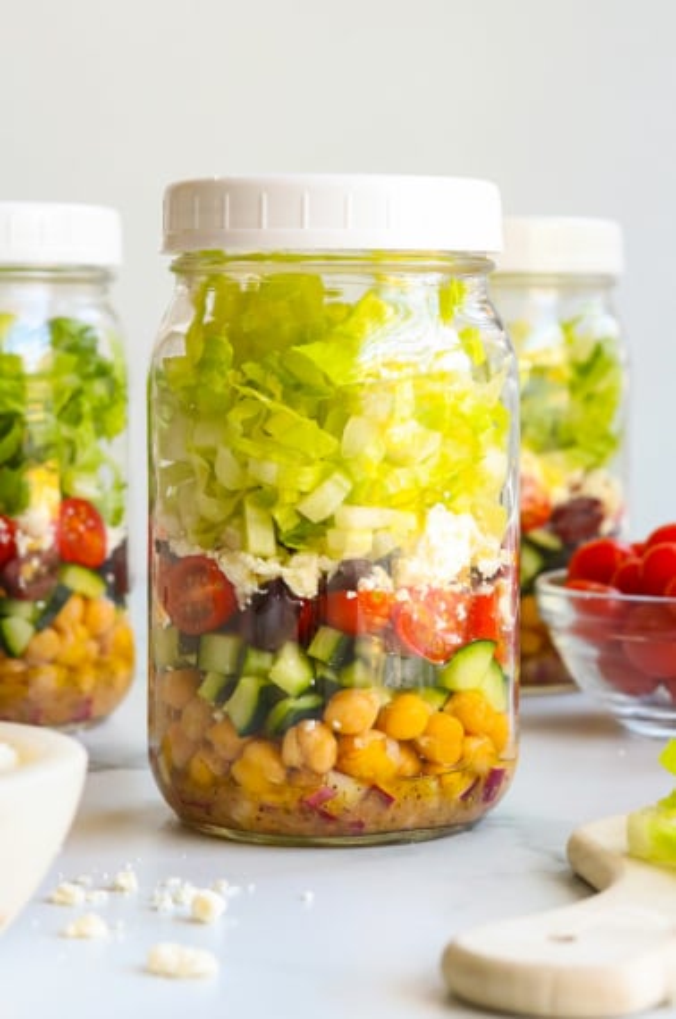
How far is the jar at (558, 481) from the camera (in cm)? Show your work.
Edge pixels: (558, 215), (567, 685)
Real size ≈ 16.3 cm
Apparent size = √((567 − 558)² + (685 − 215)²) = 470 px
Focal length ≈ 2780 px
Depth = focal length × real size / apparent size = 2780 × 16.3 / 470 = 96.4 cm
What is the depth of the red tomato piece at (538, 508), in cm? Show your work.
Edge pixels: (528, 477), (528, 532)
Real size ≈ 1.9 cm
Apparent size = 532 − 477 = 55 px
Depth = focal length × real size / apparent size = 2780 × 1.9 / 55 = 96.0 cm
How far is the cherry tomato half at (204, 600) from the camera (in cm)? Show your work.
Edge pixels: (199, 555), (199, 635)
Real size ≈ 2.1 cm
Apparent size = 635 − 555 = 80 px
Depth = focal length × real size / apparent size = 2780 × 2.1 / 80 = 73.0 cm
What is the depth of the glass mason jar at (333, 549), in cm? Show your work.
Edge pixels: (333, 176), (333, 842)
Real size ≈ 17.5 cm
Apparent size = 842 − 176 = 666 px
Depth = focal length × real size / apparent size = 2780 × 17.5 / 666 = 73.0 cm
